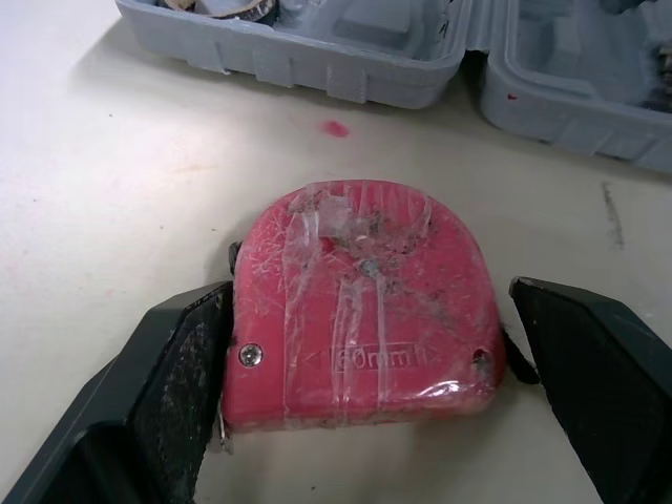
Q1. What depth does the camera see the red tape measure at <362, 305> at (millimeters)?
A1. ~86 millimeters

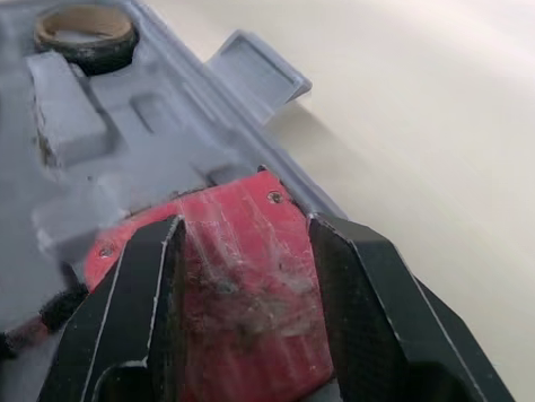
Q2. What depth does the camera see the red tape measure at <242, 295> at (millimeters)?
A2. ~97 millimeters

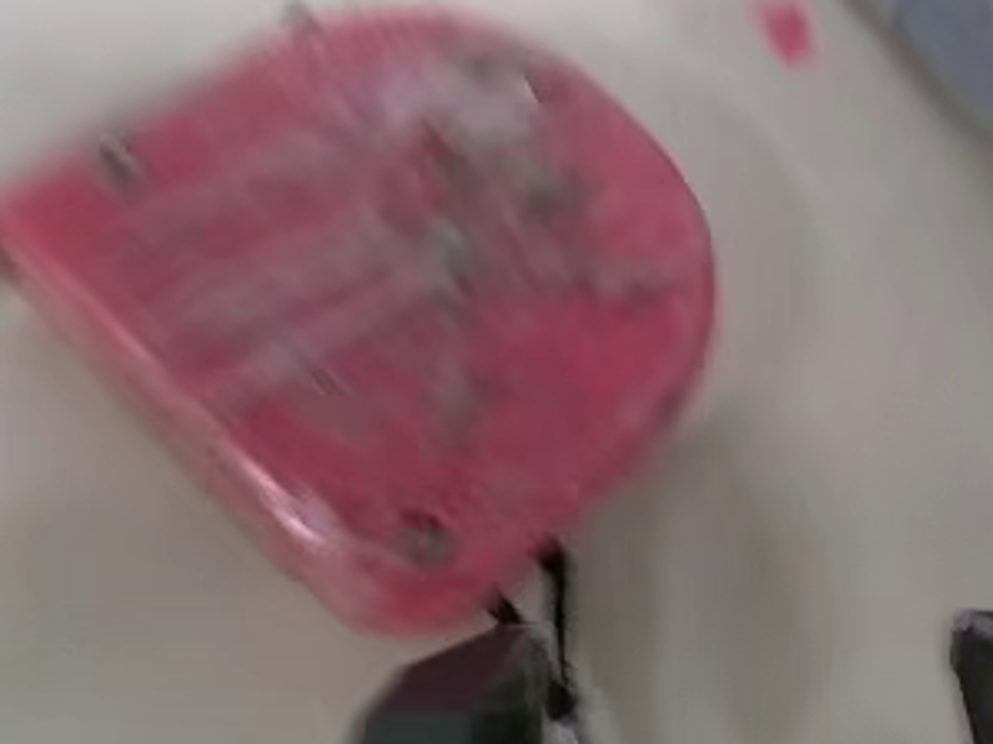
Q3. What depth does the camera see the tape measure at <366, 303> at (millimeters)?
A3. ~118 millimeters

